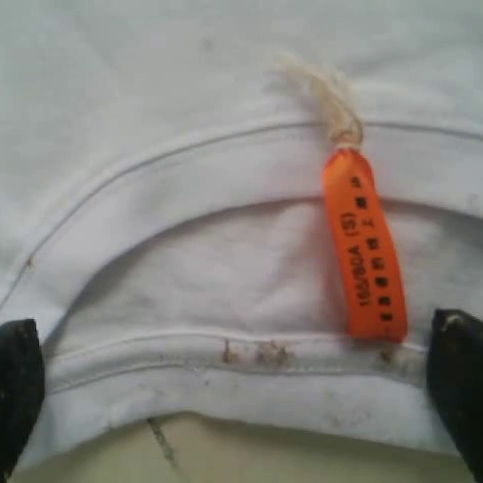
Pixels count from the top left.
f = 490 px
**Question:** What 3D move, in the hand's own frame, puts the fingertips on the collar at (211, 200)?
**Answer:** left 0.006 metres / up 0.032 metres / forward 0.020 metres

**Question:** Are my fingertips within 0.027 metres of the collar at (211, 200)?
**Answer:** no

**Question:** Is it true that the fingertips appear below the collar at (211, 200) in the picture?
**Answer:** yes

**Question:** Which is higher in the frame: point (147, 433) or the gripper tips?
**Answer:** the gripper tips

